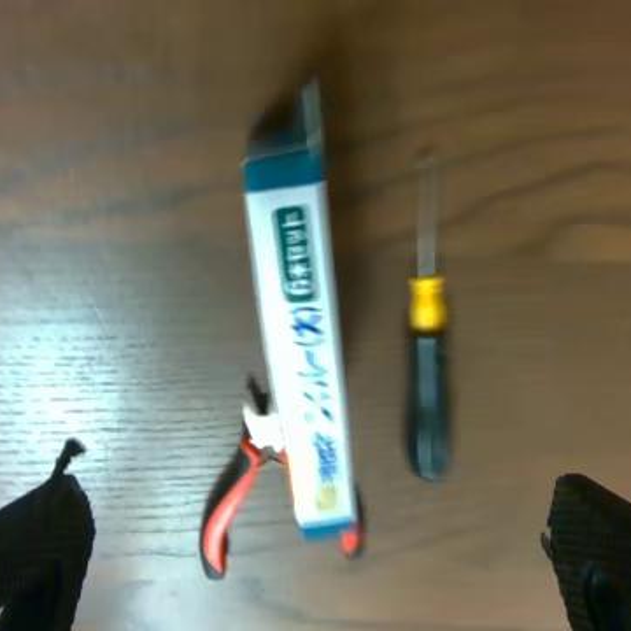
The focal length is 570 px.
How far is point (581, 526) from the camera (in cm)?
8.4
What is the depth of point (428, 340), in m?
0.248
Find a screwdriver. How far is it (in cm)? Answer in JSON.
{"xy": [428, 395], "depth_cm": 25.4}
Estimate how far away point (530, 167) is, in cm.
23.8
